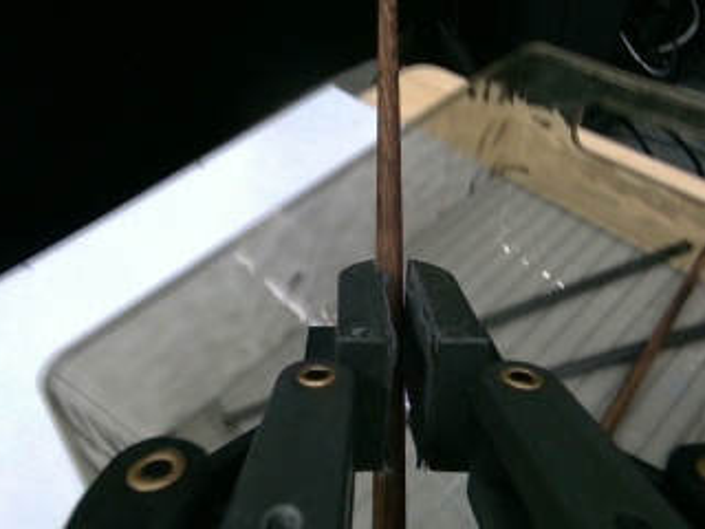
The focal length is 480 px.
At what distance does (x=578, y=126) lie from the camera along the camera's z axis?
0.822 feet

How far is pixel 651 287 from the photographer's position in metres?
0.230

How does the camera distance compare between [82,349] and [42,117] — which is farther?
[42,117]

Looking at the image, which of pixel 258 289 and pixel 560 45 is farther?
pixel 560 45

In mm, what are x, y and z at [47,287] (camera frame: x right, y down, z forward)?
(-178, 13, 274)

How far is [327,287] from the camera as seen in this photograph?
0.237m

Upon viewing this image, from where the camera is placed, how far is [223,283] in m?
0.187

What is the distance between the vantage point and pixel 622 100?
0.736ft

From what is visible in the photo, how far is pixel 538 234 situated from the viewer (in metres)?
0.258

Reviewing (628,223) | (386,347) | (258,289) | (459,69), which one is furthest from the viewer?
(459,69)

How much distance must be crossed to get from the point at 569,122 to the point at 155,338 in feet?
0.740

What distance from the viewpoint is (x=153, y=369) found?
0.605 feet

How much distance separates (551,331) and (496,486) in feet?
0.560

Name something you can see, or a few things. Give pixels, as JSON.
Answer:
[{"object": "thin brown wooden chopstick", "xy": [388, 133]}]

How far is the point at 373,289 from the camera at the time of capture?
0.091 meters

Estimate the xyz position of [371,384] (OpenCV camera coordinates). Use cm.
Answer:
(0.3, 1.9, 7.5)

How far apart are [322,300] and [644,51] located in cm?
131.5

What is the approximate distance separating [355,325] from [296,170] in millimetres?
248
